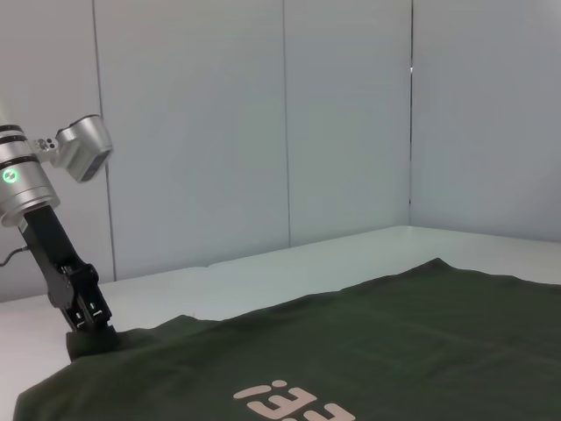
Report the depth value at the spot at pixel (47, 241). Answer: approximately 21.6 in
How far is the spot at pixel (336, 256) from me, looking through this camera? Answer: approximately 40.1 in
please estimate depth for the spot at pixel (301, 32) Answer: approximately 43.9 in
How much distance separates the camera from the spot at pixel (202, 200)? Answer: approximately 39.8 in
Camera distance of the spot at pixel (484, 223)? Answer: approximately 47.1 in
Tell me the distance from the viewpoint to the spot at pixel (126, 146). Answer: approximately 36.0 in
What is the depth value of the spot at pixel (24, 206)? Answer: approximately 21.2 in
